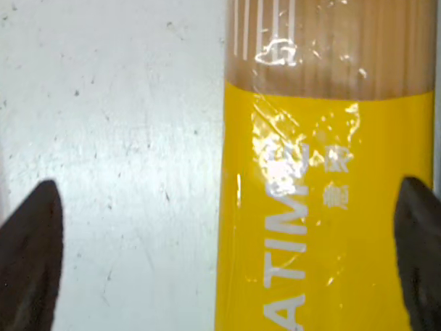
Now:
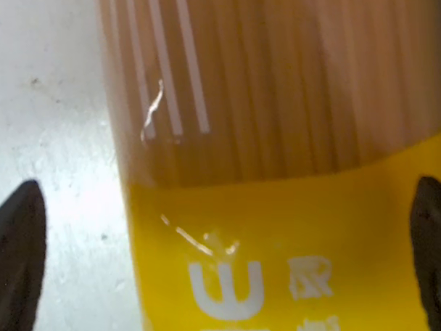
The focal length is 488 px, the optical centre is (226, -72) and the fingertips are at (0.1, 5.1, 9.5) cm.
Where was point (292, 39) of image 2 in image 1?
[348, 23]
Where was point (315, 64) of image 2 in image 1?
[358, 41]
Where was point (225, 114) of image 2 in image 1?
[301, 58]
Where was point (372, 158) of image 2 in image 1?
[382, 98]
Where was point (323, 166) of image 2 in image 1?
[353, 96]
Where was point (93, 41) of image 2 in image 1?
[214, 4]
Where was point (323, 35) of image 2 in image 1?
[365, 27]
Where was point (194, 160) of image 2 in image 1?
[276, 79]
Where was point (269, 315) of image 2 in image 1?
[308, 178]
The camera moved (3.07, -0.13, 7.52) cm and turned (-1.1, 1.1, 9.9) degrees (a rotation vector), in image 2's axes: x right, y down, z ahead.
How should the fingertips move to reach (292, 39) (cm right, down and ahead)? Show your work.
Same point in image 1: (348, 23)
Lens distortion: small
Without the rotation = (348, 23) rotated by (1.1, -1.1, -9.9) degrees = (351, -8)
Disparity in x = 351 - 292 = 59 px
Pixels from centre = 351 - 226 = 125 px
Depth = (focal length * move right - pixels from centre * move ahead) / disparity = (488 * 3.07 - 125 * 7.52) / 59 = (1498.16 - 940) / 59 = 558.16 / 59 = 9.5 cm
Right of the camera ≈ 1.3 cm
Down from the camera ≈ 2.0 cm
Offset = (right, down, depth) - fingertips = (1.3, 2.0, 9.5) - (0.1, 5.1, 9.5) = (1.2, -3.1, 0.0) cm
Between the fingers? no
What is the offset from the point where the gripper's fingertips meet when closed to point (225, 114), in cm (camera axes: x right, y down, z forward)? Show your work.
Same point in image 1: (301, 58)
Lens distortion: small
Without the rotation = (301, 58) rotated by (1.1, -1.1, -9.9) degrees = (311, 34)
Disparity in x = 311 - 225 = 86 px
Pixels from centre = 311 - 226 = 85 px
Depth = (focal length * move right - pixels from centre * move ahead) / disparity = (488 * 3.07 - 85 * 7.52) / 86 = (1498.16 - 639.2) / 86 = 858.96 / 86 = 10.0 cm
Right of the camera ≈ 0.0 cm
Down from the camera ≈ 3.5 cm
Offset = (right, down, depth) - fingertips = (0.0, 3.5, 10.0) - (0.1, 5.1, 9.5) = (-0.1, -1.6, 0.5) cm
Between the fingers? maybe
